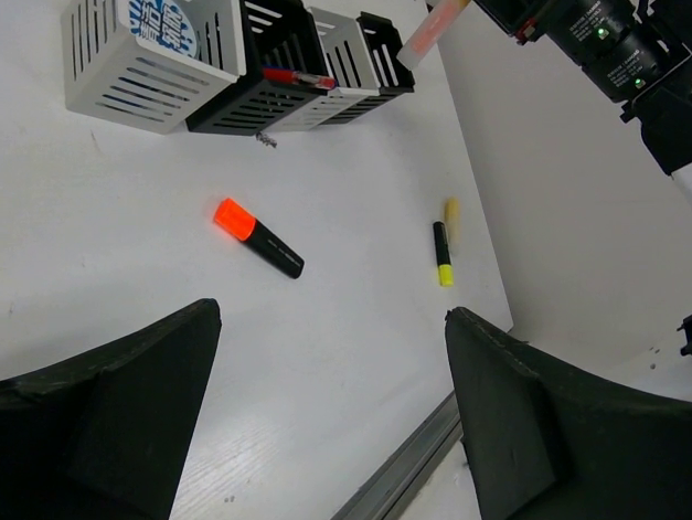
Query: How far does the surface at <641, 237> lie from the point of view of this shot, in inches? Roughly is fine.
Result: ~30 in
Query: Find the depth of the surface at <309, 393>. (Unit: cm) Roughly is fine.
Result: ~43 cm
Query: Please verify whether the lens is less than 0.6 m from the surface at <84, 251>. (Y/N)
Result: Y
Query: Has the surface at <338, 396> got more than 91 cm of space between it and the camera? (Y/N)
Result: N
